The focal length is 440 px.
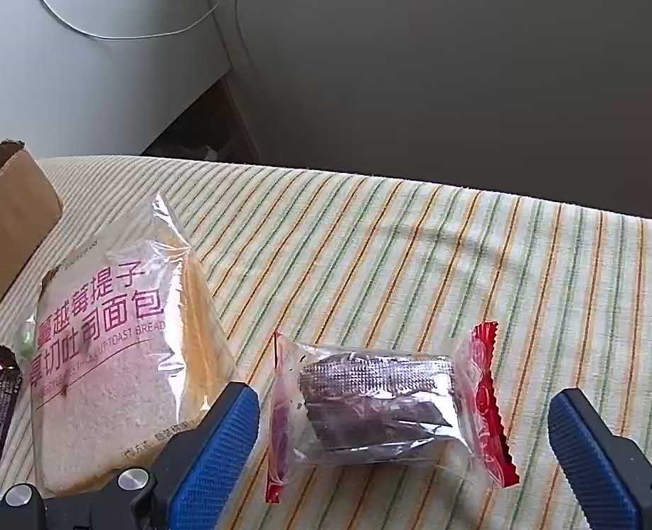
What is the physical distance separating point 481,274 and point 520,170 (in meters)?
0.489

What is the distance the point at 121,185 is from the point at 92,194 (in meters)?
0.030

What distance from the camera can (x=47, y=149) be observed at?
0.454 metres

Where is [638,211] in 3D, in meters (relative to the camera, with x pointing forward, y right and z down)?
(0.510, 0.445, -0.081)

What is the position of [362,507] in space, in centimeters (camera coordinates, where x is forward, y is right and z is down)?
(11.9, 0.9, 7.4)

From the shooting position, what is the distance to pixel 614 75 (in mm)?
399

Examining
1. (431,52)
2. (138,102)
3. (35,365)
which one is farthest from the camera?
(138,102)

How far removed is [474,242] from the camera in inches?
6.65

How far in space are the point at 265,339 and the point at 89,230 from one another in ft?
0.549

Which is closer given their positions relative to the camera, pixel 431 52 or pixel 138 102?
pixel 431 52

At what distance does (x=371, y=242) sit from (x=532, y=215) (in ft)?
0.229

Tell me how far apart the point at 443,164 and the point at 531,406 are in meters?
0.562

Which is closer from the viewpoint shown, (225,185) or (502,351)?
(502,351)

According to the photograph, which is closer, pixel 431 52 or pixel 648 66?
pixel 648 66

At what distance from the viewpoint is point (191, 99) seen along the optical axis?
650mm

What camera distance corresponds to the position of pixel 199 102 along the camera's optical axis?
72.6cm

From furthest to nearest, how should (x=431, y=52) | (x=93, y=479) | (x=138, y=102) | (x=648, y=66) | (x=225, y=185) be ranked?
(x=138, y=102), (x=431, y=52), (x=648, y=66), (x=225, y=185), (x=93, y=479)

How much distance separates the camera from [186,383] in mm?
122

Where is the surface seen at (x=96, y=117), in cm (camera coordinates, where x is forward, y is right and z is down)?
(50.8, -31.5, -19.5)

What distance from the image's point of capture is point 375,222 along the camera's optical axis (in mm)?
191

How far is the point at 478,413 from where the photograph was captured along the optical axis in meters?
0.107

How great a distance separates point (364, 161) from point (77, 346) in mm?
622

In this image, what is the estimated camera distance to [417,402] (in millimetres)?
106
